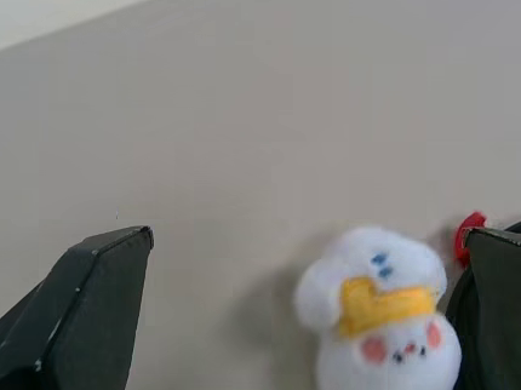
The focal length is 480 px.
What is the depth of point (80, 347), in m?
0.066
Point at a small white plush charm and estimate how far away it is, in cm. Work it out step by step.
Position in the image: (383, 328)
Opposite edges: (318, 345), (441, 314)
Size in the image = √((441 − 318)² + (345 − 314)²) = 127 px
Actual size ≈ 4.7 cm
Distance = focal length × actual size ÷ size in the image = 480 × 4.7 ÷ 127 = 17.8 cm
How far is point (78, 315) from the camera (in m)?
0.066
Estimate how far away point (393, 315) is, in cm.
16.6
